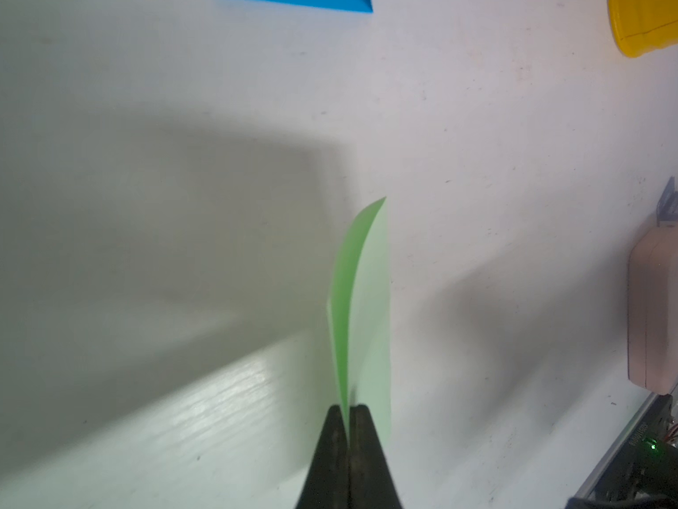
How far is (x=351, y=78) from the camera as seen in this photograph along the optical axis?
0.116m

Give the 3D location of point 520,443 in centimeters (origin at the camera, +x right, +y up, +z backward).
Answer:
(14.3, -13.9, -23.0)

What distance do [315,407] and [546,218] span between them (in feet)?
0.614

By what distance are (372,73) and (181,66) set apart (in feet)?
0.228

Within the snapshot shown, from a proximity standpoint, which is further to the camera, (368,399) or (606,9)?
(606,9)

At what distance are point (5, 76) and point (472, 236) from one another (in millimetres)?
183

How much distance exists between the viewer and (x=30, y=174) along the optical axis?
82mm

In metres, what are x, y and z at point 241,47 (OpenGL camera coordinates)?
(-0.032, 0.064, -0.098)

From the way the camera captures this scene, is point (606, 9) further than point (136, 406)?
Yes

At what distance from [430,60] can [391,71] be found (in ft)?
0.077

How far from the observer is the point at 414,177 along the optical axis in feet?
0.454

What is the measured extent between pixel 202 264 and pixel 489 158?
5.98 inches

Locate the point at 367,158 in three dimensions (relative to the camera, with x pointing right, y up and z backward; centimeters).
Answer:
(1.3, 3.8, -12.5)

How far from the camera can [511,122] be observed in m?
0.165

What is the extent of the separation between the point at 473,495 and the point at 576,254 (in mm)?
186

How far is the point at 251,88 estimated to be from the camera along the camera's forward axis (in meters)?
0.101

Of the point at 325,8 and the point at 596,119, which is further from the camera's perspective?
the point at 596,119

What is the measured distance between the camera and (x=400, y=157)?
0.436 feet

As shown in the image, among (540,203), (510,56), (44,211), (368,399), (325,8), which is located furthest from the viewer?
(540,203)

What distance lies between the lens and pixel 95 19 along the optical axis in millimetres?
82

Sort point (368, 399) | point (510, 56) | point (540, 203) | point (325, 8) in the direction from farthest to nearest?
point (540, 203)
point (510, 56)
point (368, 399)
point (325, 8)

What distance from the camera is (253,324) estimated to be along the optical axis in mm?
115

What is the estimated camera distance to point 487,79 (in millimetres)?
151
